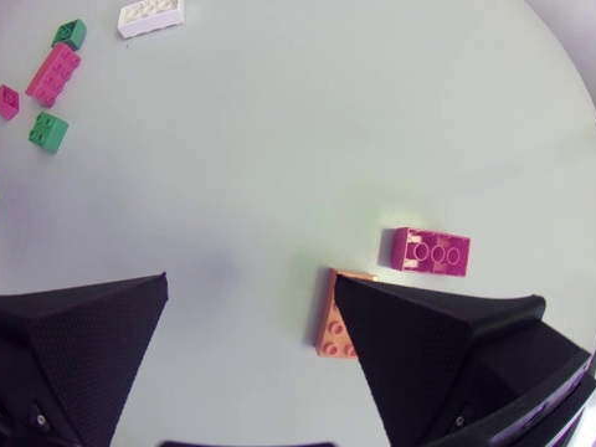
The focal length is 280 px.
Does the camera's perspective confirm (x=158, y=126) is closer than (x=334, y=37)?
Yes

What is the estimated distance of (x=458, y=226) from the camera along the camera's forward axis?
0.221m

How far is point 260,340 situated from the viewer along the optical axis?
19.8 centimetres

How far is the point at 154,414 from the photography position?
184mm

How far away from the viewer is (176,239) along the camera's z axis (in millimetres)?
195

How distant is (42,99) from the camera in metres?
0.168

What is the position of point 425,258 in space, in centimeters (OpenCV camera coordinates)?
(9.6, 2.7, 19.6)

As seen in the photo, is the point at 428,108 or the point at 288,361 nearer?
the point at 288,361

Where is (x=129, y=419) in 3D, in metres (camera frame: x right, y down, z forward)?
(-0.145, 0.187, 0.181)

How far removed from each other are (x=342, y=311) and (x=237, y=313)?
0.109 metres

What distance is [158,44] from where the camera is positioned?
0.200 metres

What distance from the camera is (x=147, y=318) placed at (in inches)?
3.46

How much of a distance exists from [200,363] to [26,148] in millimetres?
273

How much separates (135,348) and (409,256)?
18.0 cm

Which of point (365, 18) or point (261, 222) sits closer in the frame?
point (261, 222)

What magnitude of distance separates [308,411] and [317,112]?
9.63 inches

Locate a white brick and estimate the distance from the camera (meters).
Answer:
(150, 15), 0.179 meters

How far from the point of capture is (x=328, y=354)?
182 millimetres
